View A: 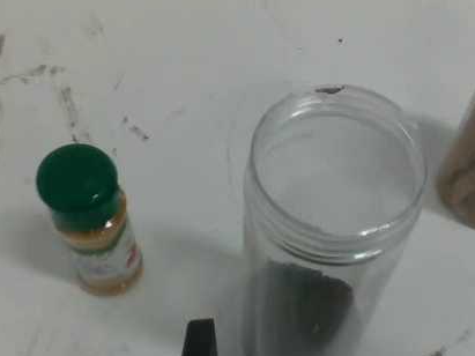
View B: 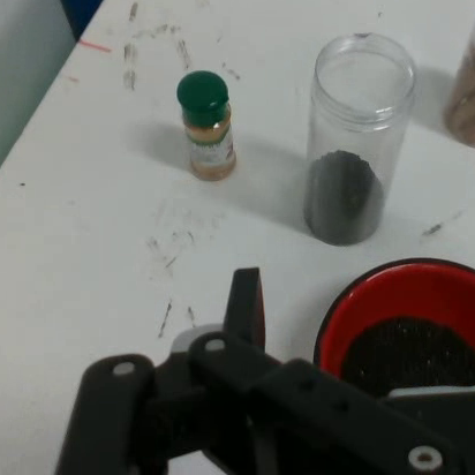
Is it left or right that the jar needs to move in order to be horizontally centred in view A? Left.
